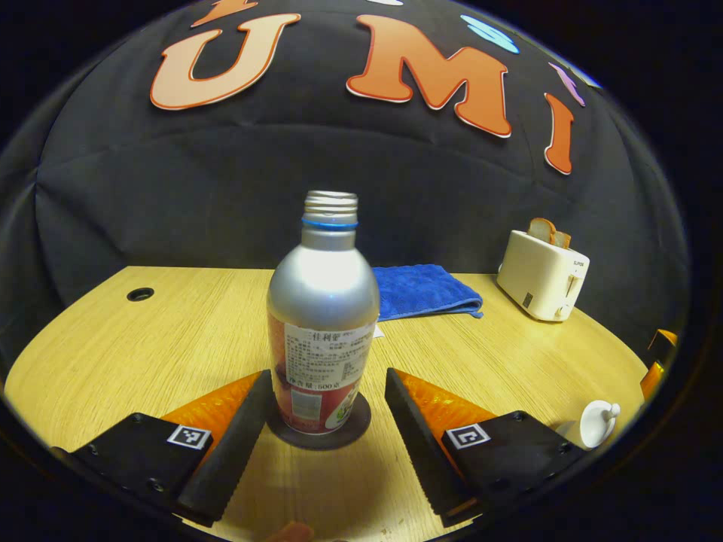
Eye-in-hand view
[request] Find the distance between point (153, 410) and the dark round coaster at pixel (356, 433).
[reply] 163 millimetres
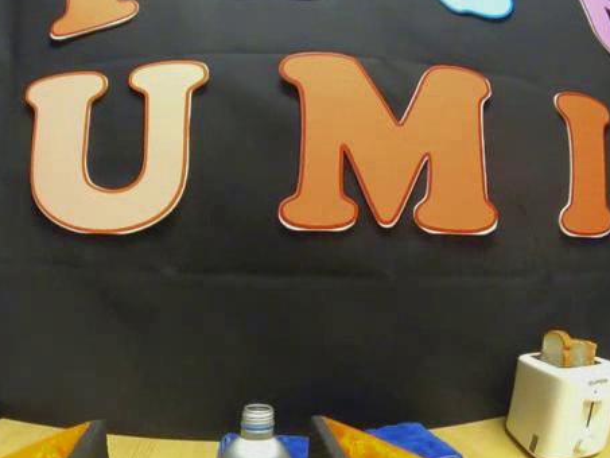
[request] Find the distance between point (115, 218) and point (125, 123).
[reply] 155 millimetres
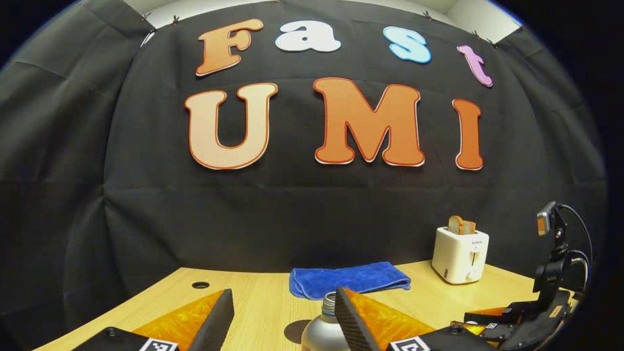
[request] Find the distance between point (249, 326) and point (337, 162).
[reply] 484 millimetres
